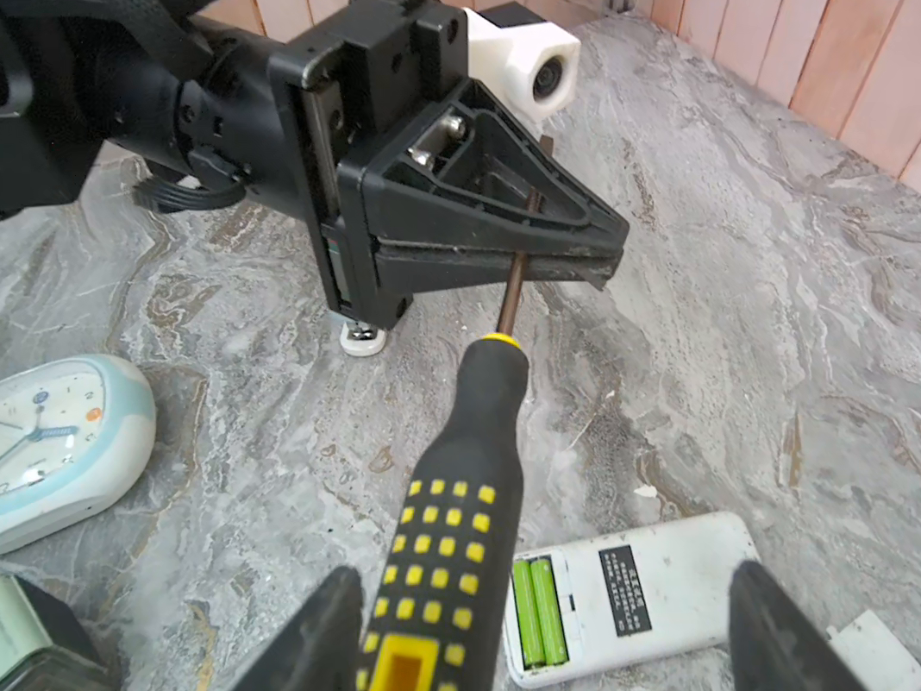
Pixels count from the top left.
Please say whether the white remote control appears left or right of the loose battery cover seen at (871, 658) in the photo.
left

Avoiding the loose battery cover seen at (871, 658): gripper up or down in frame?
up

